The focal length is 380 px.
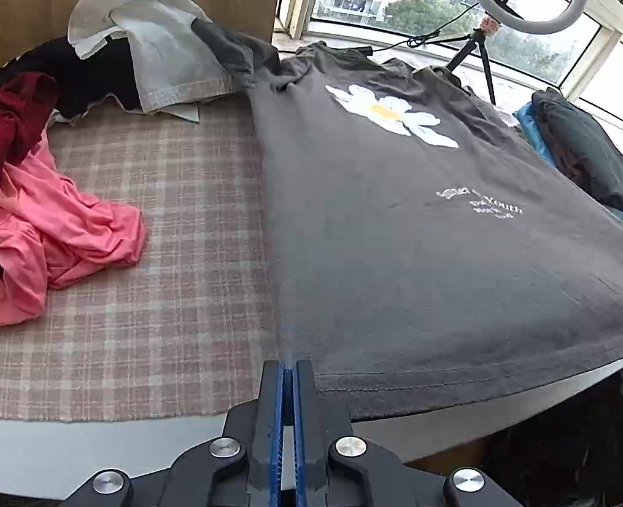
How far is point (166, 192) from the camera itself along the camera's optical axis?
1.306ft

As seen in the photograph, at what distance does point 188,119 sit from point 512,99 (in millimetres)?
722

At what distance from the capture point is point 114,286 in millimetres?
331

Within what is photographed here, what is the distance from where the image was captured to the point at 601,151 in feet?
1.646

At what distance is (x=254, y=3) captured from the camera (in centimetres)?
50.0

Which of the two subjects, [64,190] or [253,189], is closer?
[64,190]

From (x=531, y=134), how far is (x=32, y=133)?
77.0 cm

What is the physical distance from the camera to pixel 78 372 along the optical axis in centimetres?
28.1

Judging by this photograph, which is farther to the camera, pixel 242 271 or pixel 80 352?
pixel 242 271

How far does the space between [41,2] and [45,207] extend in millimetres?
399

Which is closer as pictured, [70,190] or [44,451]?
[44,451]

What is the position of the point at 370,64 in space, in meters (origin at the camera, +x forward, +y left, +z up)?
(0.625, -0.111, 0.345)

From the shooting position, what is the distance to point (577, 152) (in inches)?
20.12

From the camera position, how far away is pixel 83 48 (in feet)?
1.221

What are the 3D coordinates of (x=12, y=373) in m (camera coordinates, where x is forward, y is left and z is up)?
(0.260, 0.279, -0.110)

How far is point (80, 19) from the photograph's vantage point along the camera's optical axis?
372 millimetres

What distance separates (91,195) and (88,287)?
10.2cm
